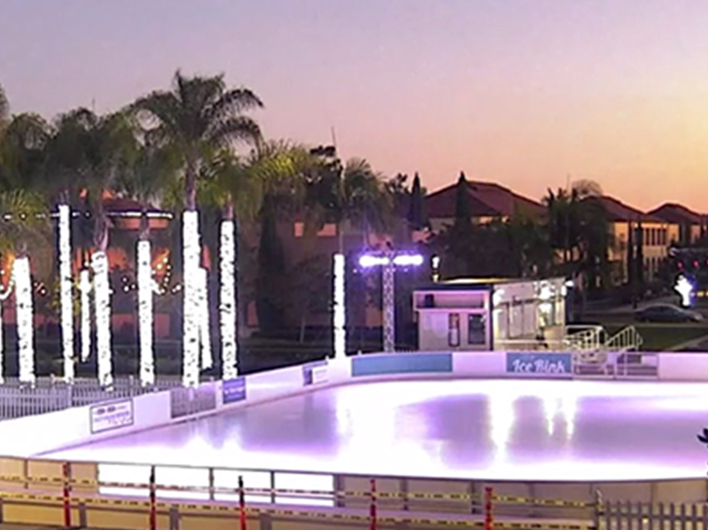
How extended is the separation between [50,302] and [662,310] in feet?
108

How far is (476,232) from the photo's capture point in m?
65.3

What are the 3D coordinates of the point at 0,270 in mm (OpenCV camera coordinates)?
(-9107, 139, 34124)

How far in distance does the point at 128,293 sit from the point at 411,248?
473 inches

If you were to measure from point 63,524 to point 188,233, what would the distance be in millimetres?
20918

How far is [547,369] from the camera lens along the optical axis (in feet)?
128

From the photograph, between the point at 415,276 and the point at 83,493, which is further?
the point at 415,276

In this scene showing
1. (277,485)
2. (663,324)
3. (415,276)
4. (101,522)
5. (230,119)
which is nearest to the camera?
(101,522)

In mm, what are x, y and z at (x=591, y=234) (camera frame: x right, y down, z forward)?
(13795, -1767, 76845)

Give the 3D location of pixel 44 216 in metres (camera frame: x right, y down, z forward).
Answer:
(-8.13, -1.28, 34.80)

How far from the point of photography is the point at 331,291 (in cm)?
5407

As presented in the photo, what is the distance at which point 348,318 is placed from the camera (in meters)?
56.1

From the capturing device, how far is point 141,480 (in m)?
19.7

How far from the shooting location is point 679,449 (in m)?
23.7

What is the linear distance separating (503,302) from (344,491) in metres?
29.1

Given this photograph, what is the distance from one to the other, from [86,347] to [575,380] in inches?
578

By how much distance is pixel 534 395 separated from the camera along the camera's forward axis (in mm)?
34444

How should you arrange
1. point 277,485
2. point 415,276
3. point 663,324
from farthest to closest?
1. point 663,324
2. point 415,276
3. point 277,485

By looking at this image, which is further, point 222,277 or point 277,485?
point 222,277

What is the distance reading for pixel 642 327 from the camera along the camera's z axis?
64.8 m

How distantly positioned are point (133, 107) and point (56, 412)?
14.2 metres

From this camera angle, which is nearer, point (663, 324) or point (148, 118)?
point (148, 118)

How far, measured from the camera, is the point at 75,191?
130 feet
